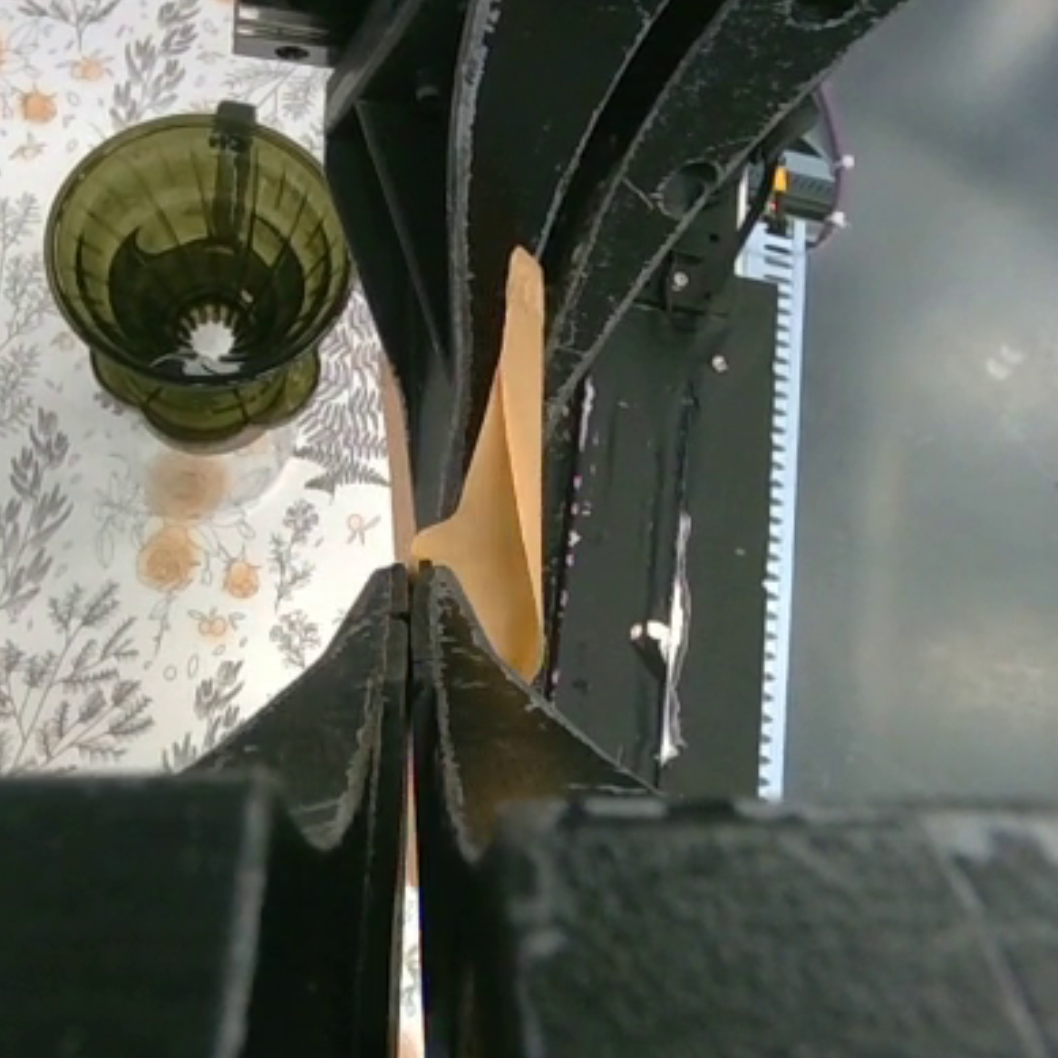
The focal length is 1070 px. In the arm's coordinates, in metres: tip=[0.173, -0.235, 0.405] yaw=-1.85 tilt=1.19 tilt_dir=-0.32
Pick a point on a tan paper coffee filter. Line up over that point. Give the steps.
Tan paper coffee filter: at (496, 548)
Going straight down, the gripper lands at: (322, 751)
Offset right in the picture ≈ 0.014 m
Offset up in the picture ≈ 0.008 m
Picture right, in the arm's axes = (cos(yaw), sin(yaw)) = (cos(-1.85), sin(-1.85)) = (-0.276, -0.961)
Picture up, in the arm's axes = (-sin(yaw), cos(yaw)) = (0.961, -0.276)
Move = offset right × picture right + offset up × picture up = 0.014 × (-0.276, -0.961) + 0.008 × (0.961, -0.276) = (0.004, -0.016) m
Goal = tip + move = (0.173, -0.235) + (0.004, -0.016) = (0.177, -0.251) m
Distance to move = √(0.004² + (-0.016)²) = 0.016 m
Lined up to begin with (within 0.02 m)? 0.016 < 0.02, so yes
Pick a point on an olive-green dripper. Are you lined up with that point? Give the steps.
Olive-green dripper: at (194, 232)
Going straight down, the gripper lands at: (322, 751)
Offset right in the picture ≈ -0.060 m
Offset up in the picture ≈ 0.185 m
Picture right, in the arm's axes = (cos(yaw), sin(yaw)) = (cos(-1.85), sin(-1.85)) = (-0.276, -0.961)
Picture up, in the arm's axes = (-sin(yaw), cos(yaw)) = (0.961, -0.276)
Move = offset right × picture right + offset up × picture up = -0.060 × (-0.276, -0.961) + 0.185 × (0.961, -0.276) = (0.194, 0.007) m
Goal = tip + move = (0.173, -0.235) + (0.194, 0.007) = (0.367, -0.228) m
Distance to move = √(0.194² + 0.007²) = 0.194 m
Lined up (within 0.02 m)? 0.194 ≥ 0.02, so no
